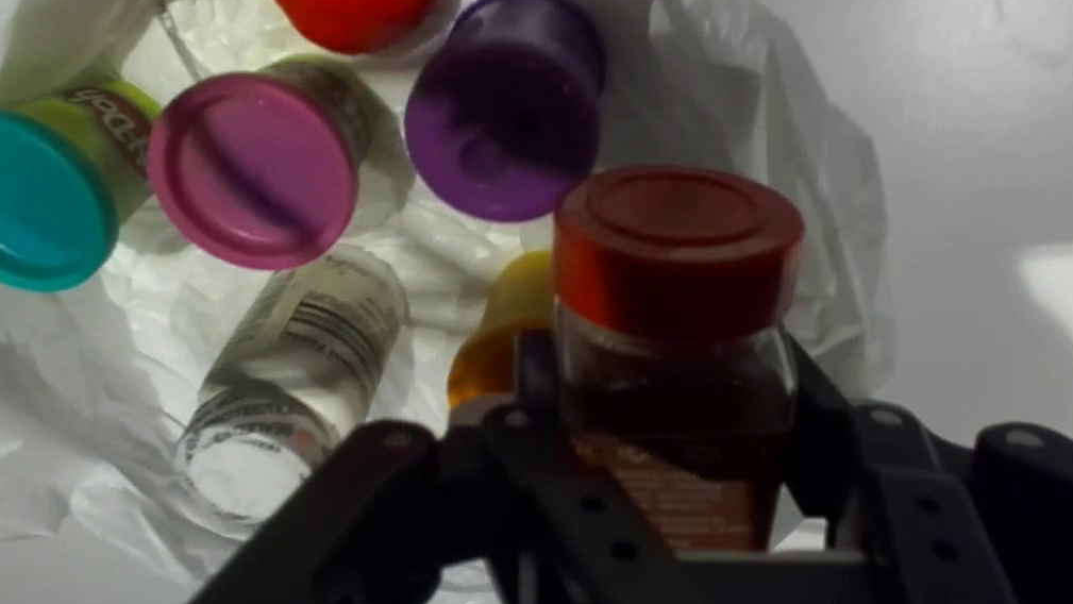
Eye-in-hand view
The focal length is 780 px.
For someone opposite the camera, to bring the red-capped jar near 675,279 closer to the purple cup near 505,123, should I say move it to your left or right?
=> right
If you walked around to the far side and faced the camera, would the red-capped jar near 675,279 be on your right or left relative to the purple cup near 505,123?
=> left
